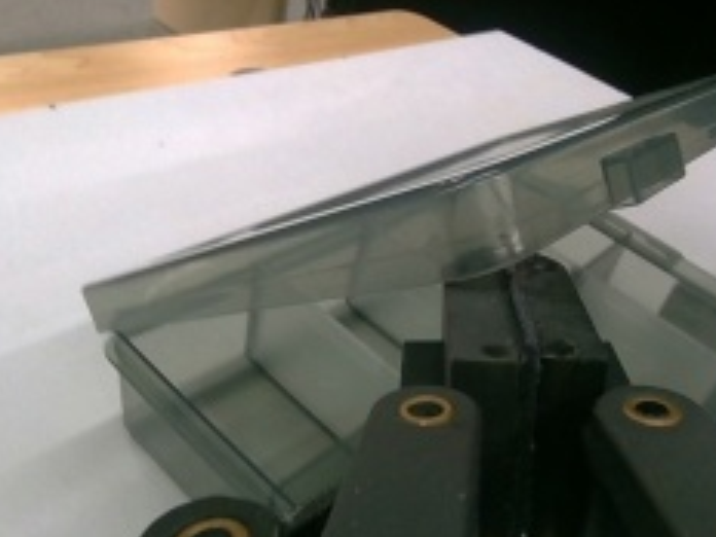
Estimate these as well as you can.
[INFO] how much farther the point at [115, 32] is than the point at [38, 439]: 186.2 cm.
[INFO] camera distance difference the point at [4, 334] vs the point at [705, 445]: 16.2 cm.
[INFO] the point at [285, 449] z distance from camera: 20.5 cm.
